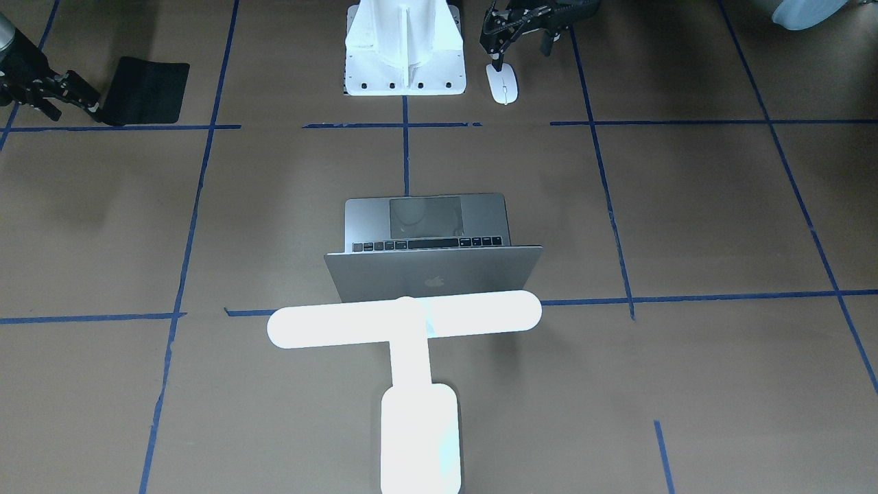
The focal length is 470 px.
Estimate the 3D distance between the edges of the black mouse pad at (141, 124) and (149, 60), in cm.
16.3
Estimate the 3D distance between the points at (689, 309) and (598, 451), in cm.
30.9
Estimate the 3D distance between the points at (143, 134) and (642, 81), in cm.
108.1
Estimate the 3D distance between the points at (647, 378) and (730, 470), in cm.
17.7
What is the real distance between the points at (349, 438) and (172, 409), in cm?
28.5
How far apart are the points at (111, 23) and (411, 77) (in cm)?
70.1
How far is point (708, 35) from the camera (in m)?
1.147
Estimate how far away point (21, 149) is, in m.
0.926
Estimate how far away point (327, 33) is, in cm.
109.4
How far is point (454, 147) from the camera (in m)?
0.978
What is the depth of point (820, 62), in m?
1.130
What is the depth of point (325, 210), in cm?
91.0
